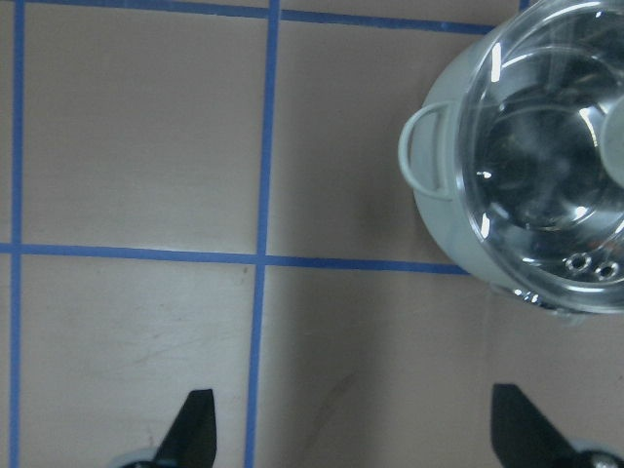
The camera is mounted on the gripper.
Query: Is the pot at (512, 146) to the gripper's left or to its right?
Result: Right
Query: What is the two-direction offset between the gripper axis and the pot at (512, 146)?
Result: 6.6 inches right, 4.4 inches up
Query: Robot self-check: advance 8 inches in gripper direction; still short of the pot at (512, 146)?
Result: Yes
